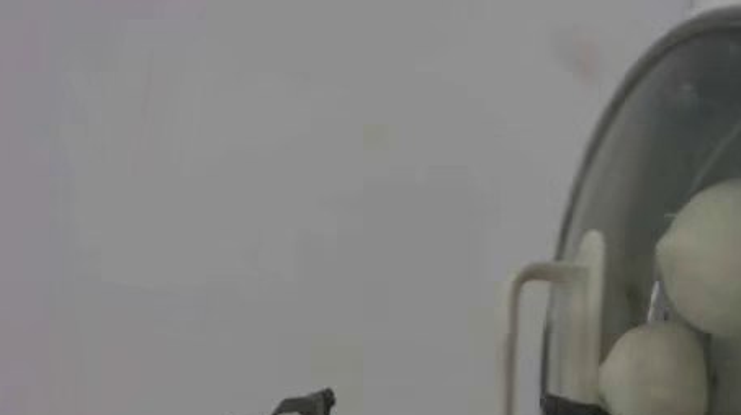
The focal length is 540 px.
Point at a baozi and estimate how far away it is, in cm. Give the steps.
Location: (735, 258)
Edges: (732, 180), (732, 339)
Apparent span = 339 - 180 = 159 px
Real span ≈ 7.5 cm
Distance from the camera = focal length * real span / apparent span = 540 * 7.5 / 159 = 25.5 cm
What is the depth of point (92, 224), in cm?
57.4
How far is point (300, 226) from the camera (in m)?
0.59
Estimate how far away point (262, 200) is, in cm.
58.8
